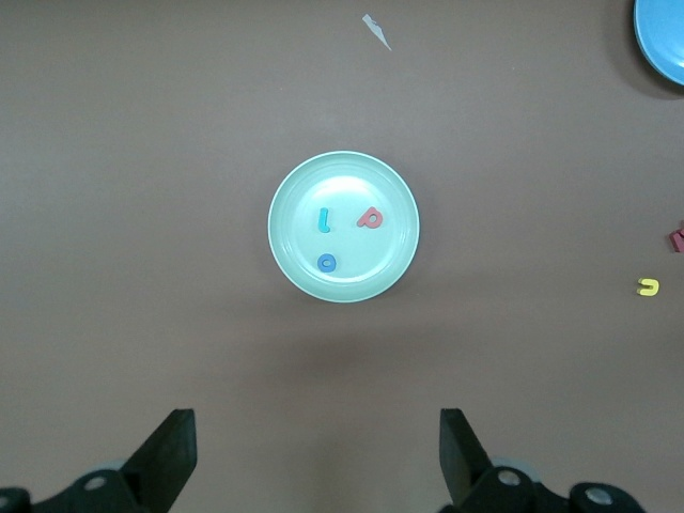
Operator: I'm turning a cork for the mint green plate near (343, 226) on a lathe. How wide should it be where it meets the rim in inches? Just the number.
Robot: 7.3
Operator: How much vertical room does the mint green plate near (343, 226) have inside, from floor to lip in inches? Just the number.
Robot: 0.7
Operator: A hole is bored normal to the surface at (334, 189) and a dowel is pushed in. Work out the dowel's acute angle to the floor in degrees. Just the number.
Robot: 88
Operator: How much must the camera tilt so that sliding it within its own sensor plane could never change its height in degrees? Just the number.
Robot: 8
